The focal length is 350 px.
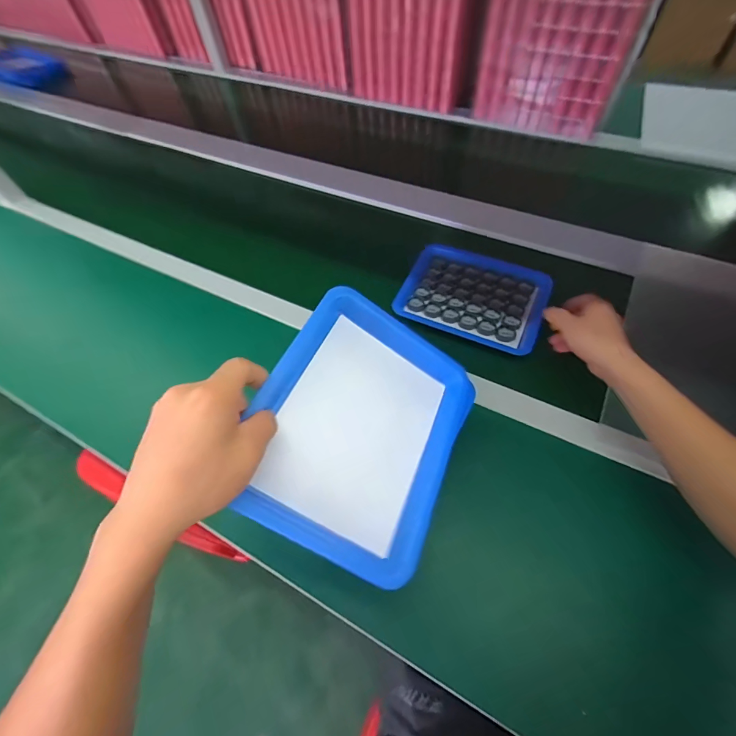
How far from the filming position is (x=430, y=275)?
605mm

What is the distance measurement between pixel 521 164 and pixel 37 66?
1624mm

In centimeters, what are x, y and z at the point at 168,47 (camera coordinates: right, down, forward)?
(-65.7, -105.6, 115.6)

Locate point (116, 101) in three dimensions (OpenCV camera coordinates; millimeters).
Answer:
(-989, -1047, 1380)

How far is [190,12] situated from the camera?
104.6 centimetres

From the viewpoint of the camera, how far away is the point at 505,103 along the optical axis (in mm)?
817

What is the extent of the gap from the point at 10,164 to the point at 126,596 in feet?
5.03

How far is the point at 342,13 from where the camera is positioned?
84.6 centimetres

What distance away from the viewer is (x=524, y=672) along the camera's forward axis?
355 mm

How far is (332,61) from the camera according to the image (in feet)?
3.12

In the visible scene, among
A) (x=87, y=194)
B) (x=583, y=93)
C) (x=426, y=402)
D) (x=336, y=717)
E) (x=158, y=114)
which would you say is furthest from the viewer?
(x=158, y=114)

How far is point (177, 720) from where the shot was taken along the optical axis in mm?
837

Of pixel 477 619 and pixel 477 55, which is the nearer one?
pixel 477 619

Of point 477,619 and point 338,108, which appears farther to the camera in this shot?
point 338,108

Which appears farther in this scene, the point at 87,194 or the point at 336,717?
the point at 87,194

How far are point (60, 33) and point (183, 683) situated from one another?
2.47 m

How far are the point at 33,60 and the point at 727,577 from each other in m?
2.12

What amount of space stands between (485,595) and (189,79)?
1685 millimetres

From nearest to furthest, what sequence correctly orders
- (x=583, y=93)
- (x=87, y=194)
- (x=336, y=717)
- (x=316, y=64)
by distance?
(x=583, y=93), (x=336, y=717), (x=316, y=64), (x=87, y=194)

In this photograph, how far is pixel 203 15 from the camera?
40.70 inches

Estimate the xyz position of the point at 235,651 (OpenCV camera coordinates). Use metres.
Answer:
(-0.352, 0.755, 0.935)

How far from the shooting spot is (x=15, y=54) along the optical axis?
1201 mm

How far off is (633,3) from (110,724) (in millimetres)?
1134
